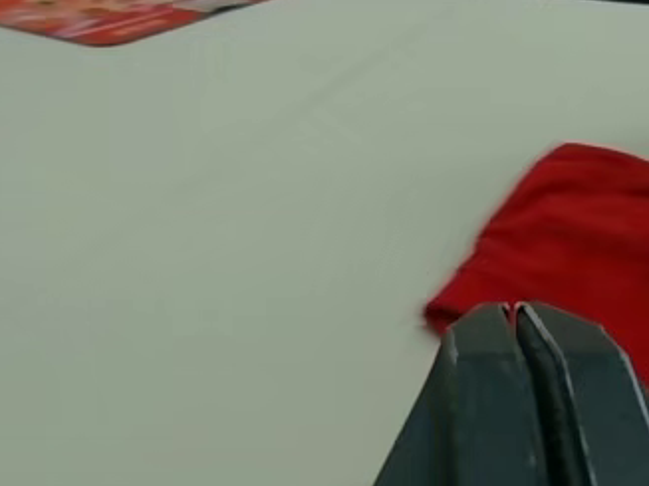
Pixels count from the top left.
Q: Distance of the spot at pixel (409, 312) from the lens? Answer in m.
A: 0.266 metres
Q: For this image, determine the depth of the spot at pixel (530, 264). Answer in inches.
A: 10.8 inches
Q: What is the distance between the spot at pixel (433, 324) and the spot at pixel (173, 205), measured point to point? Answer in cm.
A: 14.4 centimetres
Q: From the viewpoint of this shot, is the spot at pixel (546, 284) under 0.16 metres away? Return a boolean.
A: false
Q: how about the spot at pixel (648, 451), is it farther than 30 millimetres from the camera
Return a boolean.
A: true
